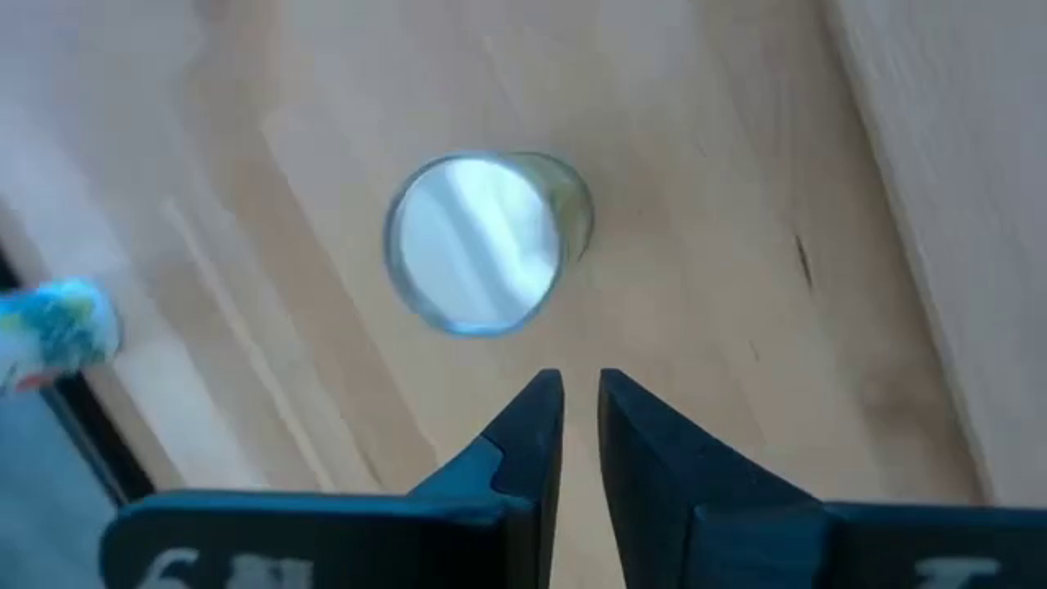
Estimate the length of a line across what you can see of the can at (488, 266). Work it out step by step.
Actual span ≈ 6.6 cm
Opposite edges: (488, 152), (488, 336)
Span in pixels = 336 - 152 = 184 px
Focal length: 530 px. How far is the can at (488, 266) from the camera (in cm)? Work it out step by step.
Depth = focal length × actual span / span in pixels = 530 × 6.6 / 184 = 19.0 cm
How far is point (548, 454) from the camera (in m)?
0.068
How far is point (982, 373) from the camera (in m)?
0.210
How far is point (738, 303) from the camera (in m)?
0.269
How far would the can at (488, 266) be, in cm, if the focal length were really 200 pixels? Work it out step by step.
Depth = focal length × actual span / span in pixels = 200 × 6.6 / 184 = 7.2 cm
